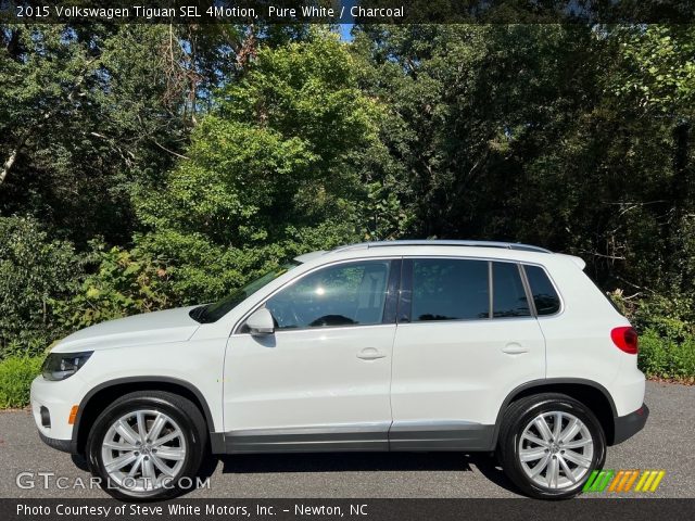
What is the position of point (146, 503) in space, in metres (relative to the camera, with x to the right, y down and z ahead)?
(-1.35, 1.63, 3.50)

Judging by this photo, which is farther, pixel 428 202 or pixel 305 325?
pixel 428 202

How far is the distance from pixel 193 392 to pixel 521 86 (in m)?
12.6

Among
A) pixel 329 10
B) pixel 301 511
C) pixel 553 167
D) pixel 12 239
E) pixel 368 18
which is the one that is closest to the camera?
pixel 301 511

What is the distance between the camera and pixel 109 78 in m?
10.4

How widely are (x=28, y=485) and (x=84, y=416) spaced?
77 cm

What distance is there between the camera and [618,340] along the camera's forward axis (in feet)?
11.9

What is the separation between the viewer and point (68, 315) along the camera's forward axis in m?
7.48

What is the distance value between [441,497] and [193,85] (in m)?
9.28

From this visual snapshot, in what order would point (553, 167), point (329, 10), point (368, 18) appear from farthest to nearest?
point (368, 18), point (553, 167), point (329, 10)

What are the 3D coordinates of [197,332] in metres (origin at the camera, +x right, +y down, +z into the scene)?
(-1.02, 0.49, 3.54)

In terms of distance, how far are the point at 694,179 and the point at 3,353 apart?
11.7m

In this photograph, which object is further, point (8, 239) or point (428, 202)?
point (428, 202)

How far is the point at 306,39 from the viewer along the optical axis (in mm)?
9180

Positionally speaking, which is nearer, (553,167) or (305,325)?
(305,325)

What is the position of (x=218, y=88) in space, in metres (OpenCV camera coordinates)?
(-2.13, -2.85, 8.63)

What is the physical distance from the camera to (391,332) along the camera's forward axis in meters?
3.53

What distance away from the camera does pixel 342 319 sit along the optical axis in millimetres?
3609

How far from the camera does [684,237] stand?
849 centimetres

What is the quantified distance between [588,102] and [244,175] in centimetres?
918

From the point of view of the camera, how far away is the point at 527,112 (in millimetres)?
13828

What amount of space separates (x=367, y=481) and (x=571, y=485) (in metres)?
1.41

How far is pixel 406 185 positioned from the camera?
1566cm
